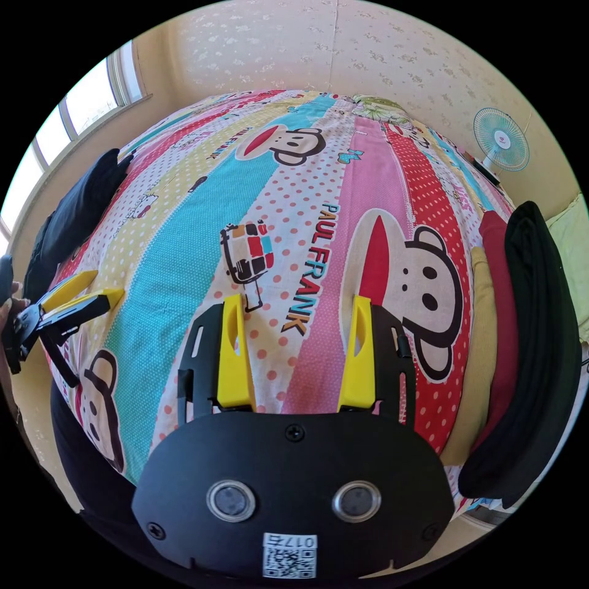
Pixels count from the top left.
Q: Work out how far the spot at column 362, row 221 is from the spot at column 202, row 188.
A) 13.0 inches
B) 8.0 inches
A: A
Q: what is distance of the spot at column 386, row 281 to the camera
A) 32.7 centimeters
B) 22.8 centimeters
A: B
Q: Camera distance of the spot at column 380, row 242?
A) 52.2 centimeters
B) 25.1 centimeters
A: B
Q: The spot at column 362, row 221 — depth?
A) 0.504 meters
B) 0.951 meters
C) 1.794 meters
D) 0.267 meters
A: D
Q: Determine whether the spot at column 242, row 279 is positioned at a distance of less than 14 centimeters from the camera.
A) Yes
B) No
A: B
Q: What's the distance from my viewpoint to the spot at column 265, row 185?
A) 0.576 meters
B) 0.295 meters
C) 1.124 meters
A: B
